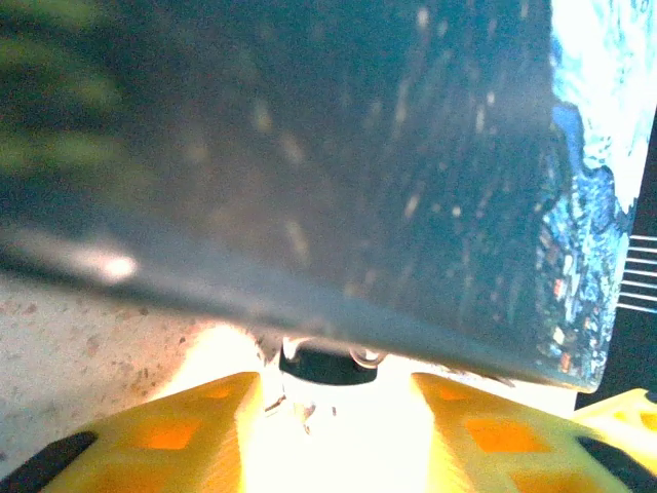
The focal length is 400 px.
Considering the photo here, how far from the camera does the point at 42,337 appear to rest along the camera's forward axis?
0.08 m

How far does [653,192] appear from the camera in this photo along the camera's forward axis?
625mm

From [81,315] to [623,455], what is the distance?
98 millimetres

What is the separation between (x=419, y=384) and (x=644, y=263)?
706 mm

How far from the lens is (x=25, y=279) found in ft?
0.24

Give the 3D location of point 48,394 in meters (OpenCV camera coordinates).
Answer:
(-0.055, 0.030, 0.078)

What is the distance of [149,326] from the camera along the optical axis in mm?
92

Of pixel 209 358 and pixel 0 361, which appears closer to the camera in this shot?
pixel 0 361

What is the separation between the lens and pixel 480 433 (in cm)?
6.9

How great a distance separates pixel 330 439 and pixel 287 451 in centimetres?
2.2

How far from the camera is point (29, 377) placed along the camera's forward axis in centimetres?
7.6

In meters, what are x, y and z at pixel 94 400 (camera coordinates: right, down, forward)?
(-0.050, 0.033, 0.085)

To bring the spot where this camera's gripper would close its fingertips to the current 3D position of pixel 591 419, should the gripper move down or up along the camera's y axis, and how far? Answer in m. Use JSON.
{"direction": "down", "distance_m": 0.036}

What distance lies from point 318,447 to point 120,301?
94 mm

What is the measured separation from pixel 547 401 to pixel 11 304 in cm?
49.2

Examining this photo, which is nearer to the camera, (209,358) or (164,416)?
(164,416)

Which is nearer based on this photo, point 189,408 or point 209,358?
point 189,408

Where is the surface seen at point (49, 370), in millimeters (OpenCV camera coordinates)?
(-55, 25, 78)

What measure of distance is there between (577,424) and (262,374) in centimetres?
8.2

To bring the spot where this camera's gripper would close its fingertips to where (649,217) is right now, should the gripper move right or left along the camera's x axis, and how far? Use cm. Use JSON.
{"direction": "right", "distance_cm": 50.3}

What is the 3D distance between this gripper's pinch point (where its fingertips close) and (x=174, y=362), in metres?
0.04

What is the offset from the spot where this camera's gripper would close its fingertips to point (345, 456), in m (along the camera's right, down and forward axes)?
(0.005, 0.049, 0.064)

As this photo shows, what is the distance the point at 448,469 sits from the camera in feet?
0.20

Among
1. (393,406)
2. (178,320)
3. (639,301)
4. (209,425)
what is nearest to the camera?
(209,425)

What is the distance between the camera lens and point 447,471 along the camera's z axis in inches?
2.45

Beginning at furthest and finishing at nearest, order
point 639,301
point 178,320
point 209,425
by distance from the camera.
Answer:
point 639,301
point 178,320
point 209,425

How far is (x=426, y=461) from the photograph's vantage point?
0.07 m
